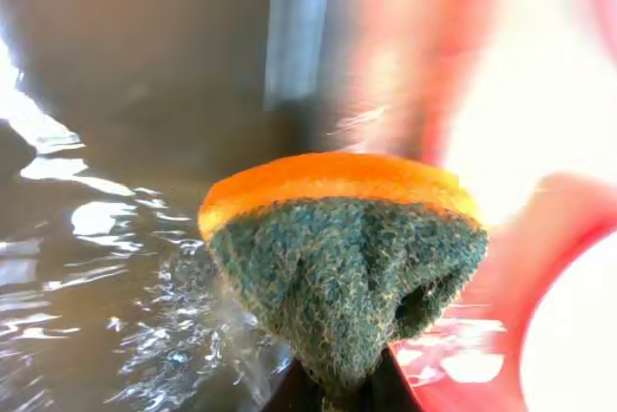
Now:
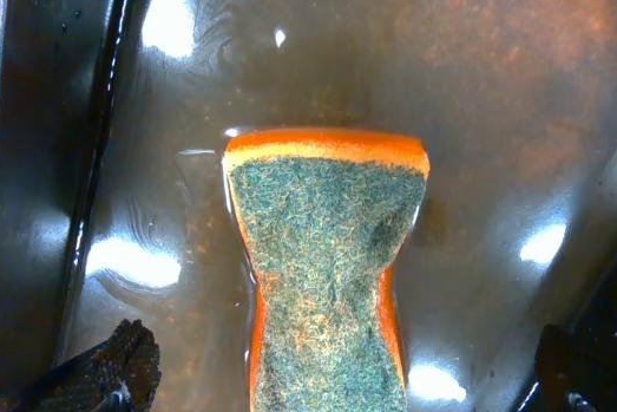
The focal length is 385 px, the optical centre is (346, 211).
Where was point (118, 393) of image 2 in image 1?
on the gripper
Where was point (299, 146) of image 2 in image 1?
moved
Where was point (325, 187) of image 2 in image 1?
moved
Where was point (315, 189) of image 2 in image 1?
moved
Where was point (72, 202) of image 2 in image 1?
out of view
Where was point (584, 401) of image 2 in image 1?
on the gripper
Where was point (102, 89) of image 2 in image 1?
out of view
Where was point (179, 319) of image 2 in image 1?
out of view
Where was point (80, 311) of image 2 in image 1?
out of view
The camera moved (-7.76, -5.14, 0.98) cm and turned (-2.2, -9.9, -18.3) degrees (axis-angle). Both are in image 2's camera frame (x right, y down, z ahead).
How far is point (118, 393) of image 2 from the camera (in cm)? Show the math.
In image 1: it moves with the camera, so can't triangulate
Estimated depth ~ 8.1 cm
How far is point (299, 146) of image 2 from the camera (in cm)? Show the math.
In image 1: it moved, so can't triangulate
Estimated depth ~ 9.7 cm
